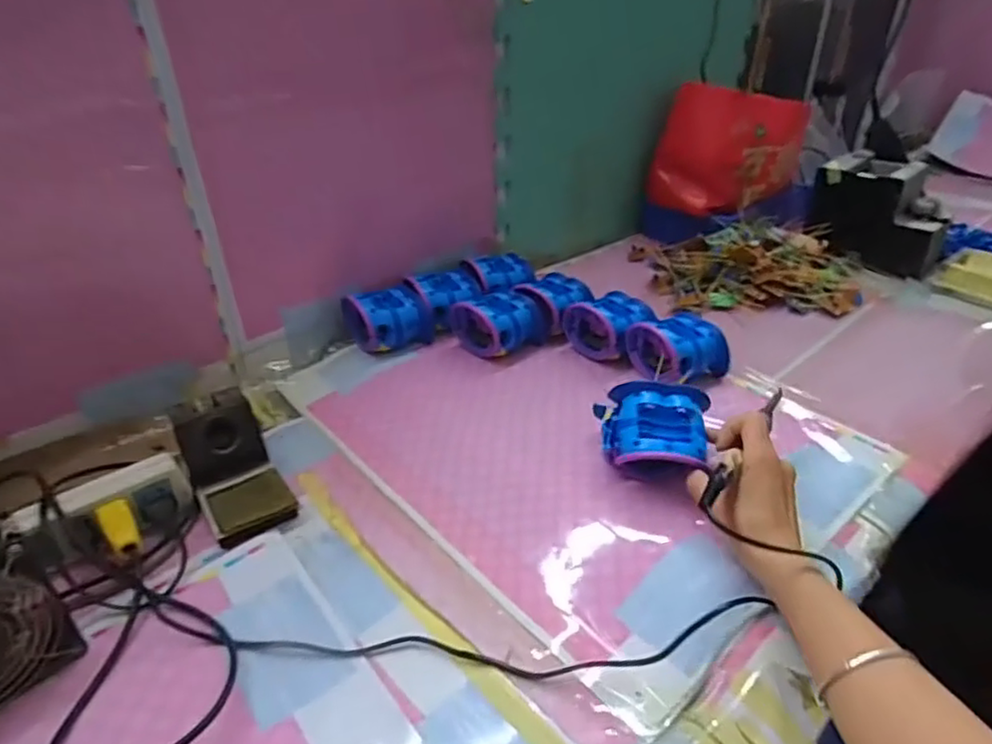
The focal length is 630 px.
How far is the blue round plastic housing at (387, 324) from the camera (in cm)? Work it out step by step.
Endpoints: (347, 329), (429, 312)
Real size ≈ 10.4 cm
Size in the image = √((429 − 347)² + (329 − 312)²) = 84 px
Distance = focal length × real size ÷ size in the image = 630 × 10.4 ÷ 84 = 78.0 cm
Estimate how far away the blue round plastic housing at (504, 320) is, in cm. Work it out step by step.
Endpoints: (456, 337), (543, 312)
Real size ≈ 11.2 cm
Size in the image = √((543 − 456)² + (337 − 312)²) = 91 px
Distance = focal length × real size ÷ size in the image = 630 × 11.2 ÷ 91 = 77.5 cm
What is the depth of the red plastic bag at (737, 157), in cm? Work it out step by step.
Endpoints: (658, 140), (797, 167)
Real size ≈ 22.6 cm
Size in the image = √((797 − 658)² + (167 − 140)²) = 142 px
Distance = focal length × real size ÷ size in the image = 630 × 22.6 ÷ 142 = 100.3 cm
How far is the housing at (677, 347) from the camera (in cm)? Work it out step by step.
Endpoints: (625, 347), (729, 347)
Real size ≈ 11.9 cm
Size in the image = 729 − 625 = 104 px
Distance = focal length × real size ÷ size in the image = 630 × 11.9 ÷ 104 = 72.1 cm
